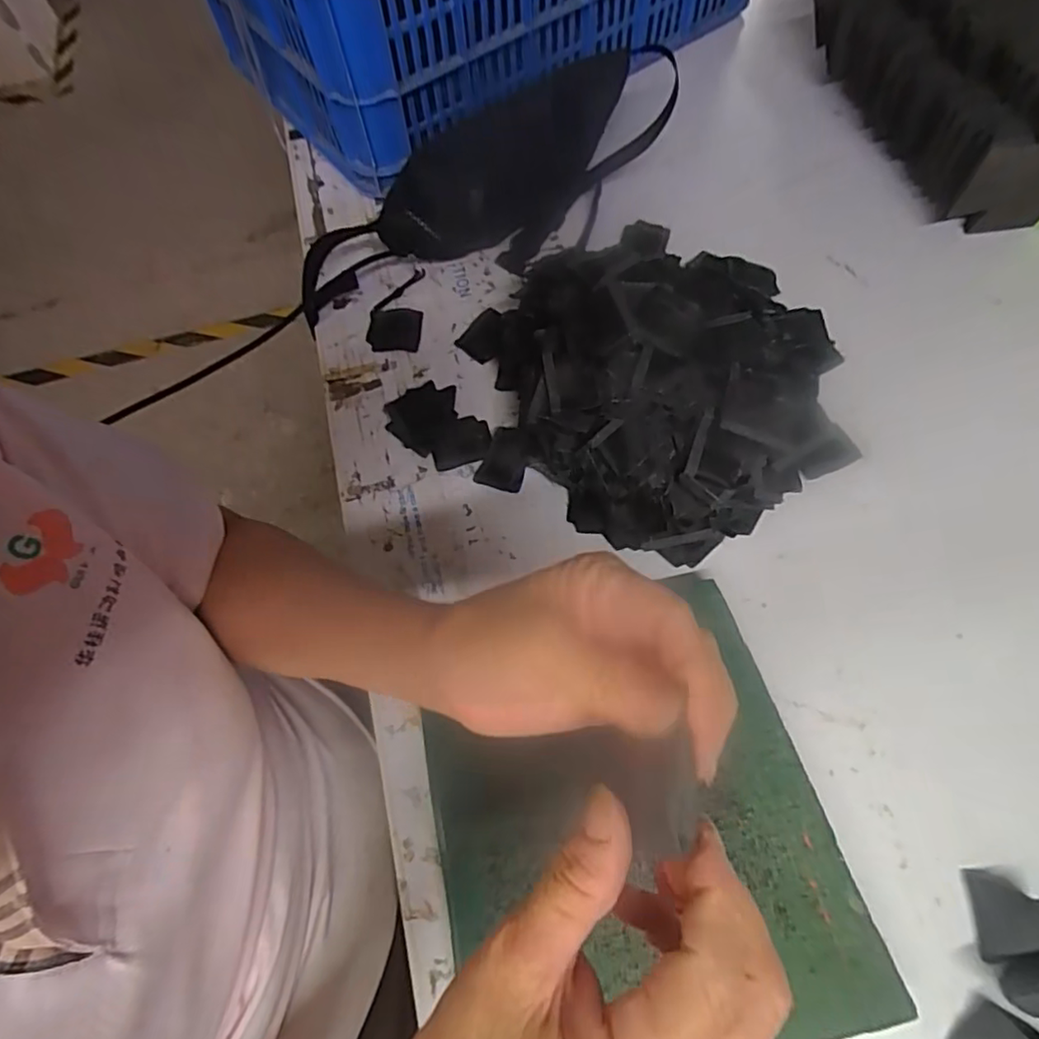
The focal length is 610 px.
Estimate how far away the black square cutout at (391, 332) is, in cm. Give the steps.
Edges: (367, 331), (421, 331)
Actual size ≈ 5.3 cm
Apparent size = 421 - 367 = 54 px
Distance = focal length * actual size / apparent size = 610 * 5.3 / 54 = 59.9 cm
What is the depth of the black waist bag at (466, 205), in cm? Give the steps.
Edges: (312, 330), (626, 50)
Actual size ≈ 40.9 cm
Apparent size = sqrt((626 - 312)^2 + (330 - 50)^2) = 421 px
Distance = focal length * actual size / apparent size = 610 * 40.9 / 421 = 59.3 cm
